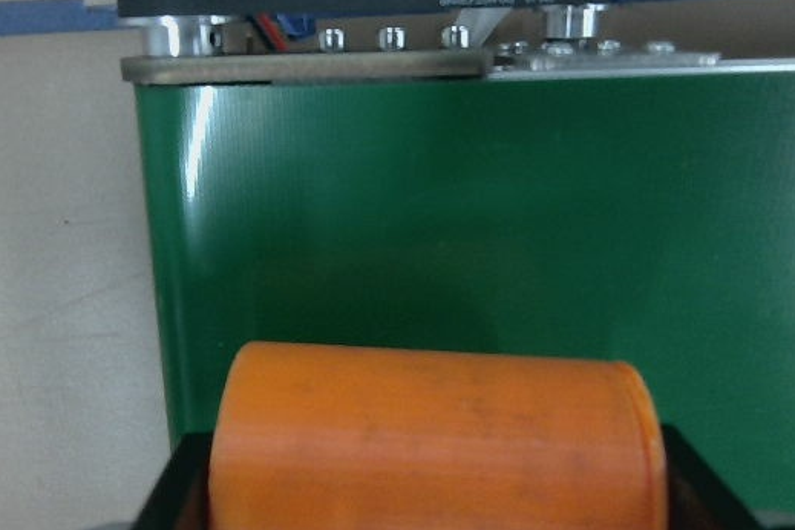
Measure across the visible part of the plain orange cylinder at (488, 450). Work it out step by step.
True size: about 8.3 cm
Opposite edges: (212, 450), (662, 450)
Apparent size = 662 - 212 = 450 px
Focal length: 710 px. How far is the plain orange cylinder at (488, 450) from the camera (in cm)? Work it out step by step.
Depth = focal length * true size / apparent size = 710 * 8.3 / 450 = 13.1 cm
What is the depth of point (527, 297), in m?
0.17
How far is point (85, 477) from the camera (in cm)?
25.4
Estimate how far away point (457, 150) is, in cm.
16.3
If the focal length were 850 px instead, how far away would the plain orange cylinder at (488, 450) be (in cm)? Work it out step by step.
Depth = focal length * true size / apparent size = 850 * 8.3 / 450 = 15.7 cm
